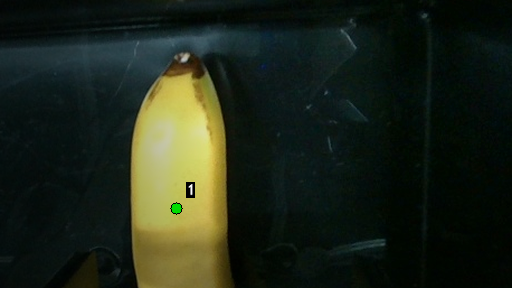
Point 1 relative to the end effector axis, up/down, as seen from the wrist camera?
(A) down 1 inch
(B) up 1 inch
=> B
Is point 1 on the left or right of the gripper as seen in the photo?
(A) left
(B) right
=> A
